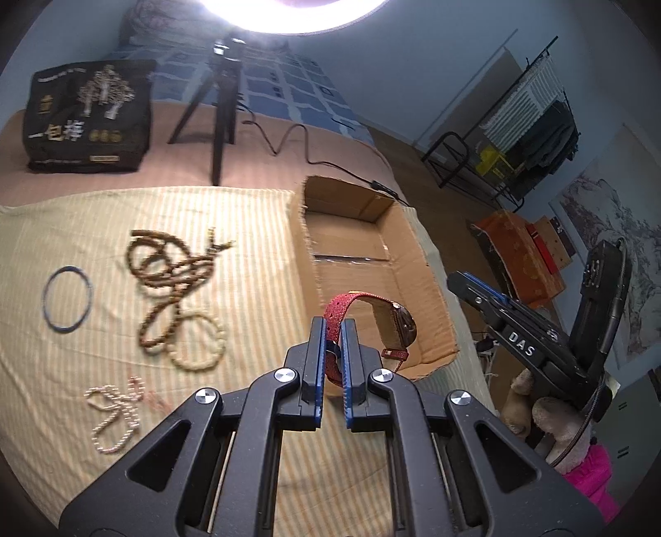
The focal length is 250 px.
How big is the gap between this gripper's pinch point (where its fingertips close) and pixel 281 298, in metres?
0.153

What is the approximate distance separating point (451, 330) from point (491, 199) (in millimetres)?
2951

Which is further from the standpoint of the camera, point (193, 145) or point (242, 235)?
point (193, 145)

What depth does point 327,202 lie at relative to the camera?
36.2 cm

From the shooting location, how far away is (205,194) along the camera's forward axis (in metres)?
0.297

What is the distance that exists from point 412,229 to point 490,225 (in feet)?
4.701

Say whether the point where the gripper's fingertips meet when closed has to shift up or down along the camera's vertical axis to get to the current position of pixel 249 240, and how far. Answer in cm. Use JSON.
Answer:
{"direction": "up", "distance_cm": 5.9}

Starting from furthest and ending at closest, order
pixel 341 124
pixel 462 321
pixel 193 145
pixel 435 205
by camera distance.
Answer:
pixel 435 205 → pixel 341 124 → pixel 462 321 → pixel 193 145

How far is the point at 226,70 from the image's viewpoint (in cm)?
23.2

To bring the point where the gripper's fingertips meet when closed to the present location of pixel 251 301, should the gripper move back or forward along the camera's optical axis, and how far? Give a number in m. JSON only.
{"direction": "forward", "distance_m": 0.126}

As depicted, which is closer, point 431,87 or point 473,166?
point 431,87

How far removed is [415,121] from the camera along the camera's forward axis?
177.8 centimetres

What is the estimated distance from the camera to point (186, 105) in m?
0.388

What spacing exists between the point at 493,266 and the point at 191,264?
171.3 cm

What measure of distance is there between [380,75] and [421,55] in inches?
13.74

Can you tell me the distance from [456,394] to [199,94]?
15.95 inches

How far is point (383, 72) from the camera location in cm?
136.7

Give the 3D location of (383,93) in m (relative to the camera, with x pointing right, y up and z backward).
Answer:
(0.373, 1.199, -1.522)

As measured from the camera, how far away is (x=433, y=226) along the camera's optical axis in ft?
4.327

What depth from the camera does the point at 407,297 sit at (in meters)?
0.356

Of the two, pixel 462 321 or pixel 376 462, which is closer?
pixel 376 462

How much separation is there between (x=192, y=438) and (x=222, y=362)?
18.3 centimetres

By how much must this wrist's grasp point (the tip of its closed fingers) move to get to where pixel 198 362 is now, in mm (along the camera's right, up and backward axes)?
(-120, -57, -66)

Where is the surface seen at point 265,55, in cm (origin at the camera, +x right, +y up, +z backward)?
(-27.2, 85.0, -77.7)

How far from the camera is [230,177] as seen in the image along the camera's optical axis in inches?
13.52

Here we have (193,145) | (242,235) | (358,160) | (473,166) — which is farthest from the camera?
(473,166)

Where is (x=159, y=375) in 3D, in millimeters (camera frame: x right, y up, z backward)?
(-152, -101, -170)
